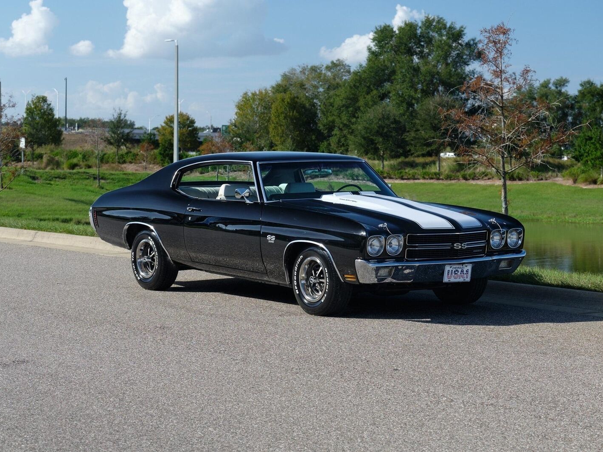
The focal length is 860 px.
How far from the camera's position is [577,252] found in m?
22.7

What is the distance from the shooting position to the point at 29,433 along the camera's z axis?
4.52 metres

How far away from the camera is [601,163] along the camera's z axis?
50191mm

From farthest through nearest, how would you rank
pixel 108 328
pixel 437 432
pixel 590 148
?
1. pixel 590 148
2. pixel 108 328
3. pixel 437 432

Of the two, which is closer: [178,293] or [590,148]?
[178,293]

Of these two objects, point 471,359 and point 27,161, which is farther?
point 27,161

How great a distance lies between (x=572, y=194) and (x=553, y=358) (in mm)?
41047

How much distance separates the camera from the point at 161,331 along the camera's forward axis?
7350 mm

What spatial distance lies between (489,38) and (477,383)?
37.9ft

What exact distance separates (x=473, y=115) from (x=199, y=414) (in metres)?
13.1

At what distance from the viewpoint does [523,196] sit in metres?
45.9

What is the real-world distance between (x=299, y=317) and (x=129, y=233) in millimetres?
3043

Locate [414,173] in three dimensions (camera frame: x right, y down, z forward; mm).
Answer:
(7739, -3593, 58743)

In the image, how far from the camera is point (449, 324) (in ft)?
25.1

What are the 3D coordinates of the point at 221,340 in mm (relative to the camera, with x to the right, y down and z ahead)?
(-651, 928, 6960)

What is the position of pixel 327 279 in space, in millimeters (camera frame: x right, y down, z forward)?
(235, 483, 7776)

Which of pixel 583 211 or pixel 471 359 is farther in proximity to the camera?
pixel 583 211

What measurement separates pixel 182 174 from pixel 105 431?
541cm

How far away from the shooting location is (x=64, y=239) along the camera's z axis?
1513cm

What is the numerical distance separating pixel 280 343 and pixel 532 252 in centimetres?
1694

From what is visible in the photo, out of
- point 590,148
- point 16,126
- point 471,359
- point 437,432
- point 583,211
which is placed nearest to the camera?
point 437,432

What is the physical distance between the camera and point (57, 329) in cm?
747

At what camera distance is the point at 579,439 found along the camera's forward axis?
440cm
